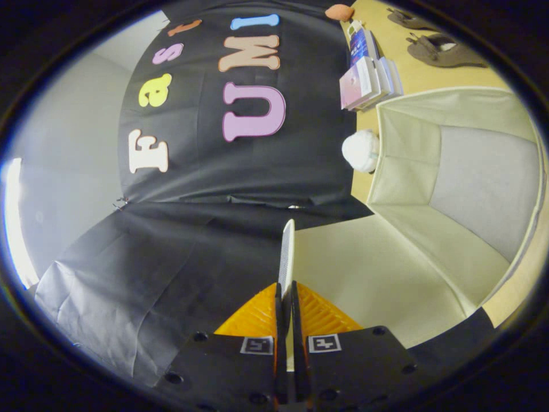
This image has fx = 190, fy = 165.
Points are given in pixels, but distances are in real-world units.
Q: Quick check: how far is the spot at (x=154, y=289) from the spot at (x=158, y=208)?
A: 0.601 metres
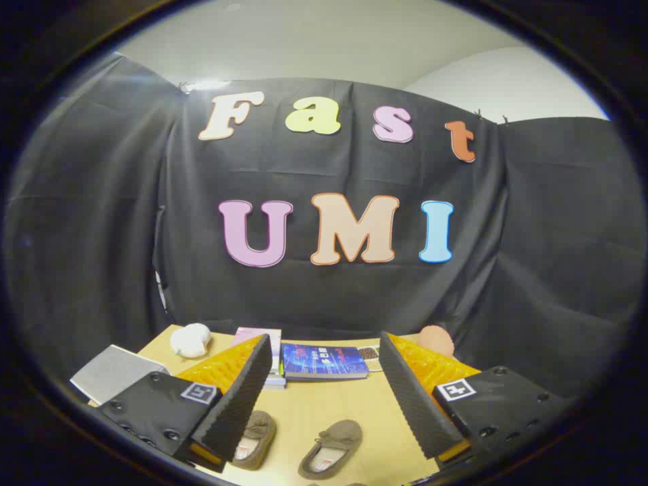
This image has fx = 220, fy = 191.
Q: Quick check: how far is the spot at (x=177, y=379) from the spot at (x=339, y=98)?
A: 1.161 metres
